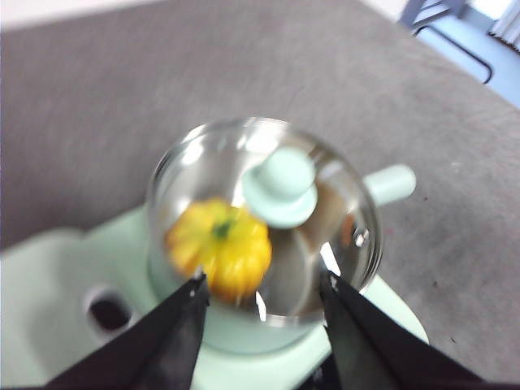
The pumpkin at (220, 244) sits 6 inches from the gripper's fingertips.
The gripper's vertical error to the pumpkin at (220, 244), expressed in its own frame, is 2 inches down.
